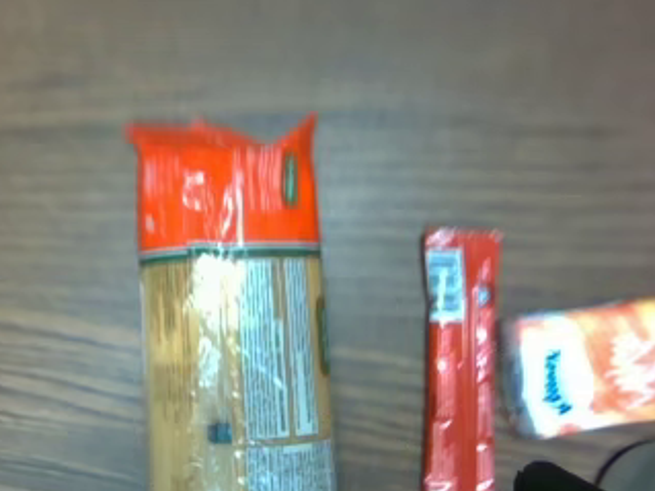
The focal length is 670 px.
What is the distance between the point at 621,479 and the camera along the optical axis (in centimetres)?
31.3

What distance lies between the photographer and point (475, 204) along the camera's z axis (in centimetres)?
33.7

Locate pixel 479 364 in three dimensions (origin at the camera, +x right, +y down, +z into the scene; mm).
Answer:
(66, 54, 318)

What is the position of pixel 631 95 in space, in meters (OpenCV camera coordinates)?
(0.142, -0.072, 0.353)

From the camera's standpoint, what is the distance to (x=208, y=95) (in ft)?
1.077

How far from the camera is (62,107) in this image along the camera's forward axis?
318 millimetres

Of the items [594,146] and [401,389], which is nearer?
[401,389]

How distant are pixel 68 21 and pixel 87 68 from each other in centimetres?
2.8

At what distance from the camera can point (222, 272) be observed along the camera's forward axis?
0.921 feet

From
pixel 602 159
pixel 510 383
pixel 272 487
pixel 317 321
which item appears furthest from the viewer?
pixel 602 159

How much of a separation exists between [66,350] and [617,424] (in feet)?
0.797

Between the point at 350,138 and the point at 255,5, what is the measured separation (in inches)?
3.30

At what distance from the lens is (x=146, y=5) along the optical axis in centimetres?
33.0

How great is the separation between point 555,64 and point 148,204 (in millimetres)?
209

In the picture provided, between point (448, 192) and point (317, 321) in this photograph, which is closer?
point (317, 321)

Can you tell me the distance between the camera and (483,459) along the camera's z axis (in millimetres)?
312

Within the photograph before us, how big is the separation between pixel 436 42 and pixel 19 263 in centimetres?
23.3

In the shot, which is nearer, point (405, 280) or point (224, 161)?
point (224, 161)

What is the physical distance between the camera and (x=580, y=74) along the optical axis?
35.1cm

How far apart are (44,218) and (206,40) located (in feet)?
0.398

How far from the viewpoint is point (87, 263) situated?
1.018 feet

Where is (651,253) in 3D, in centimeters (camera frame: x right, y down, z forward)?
(14.7, 0.4, 34.4)

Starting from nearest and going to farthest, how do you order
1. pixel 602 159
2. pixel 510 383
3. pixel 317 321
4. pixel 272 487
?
pixel 272 487, pixel 317 321, pixel 510 383, pixel 602 159
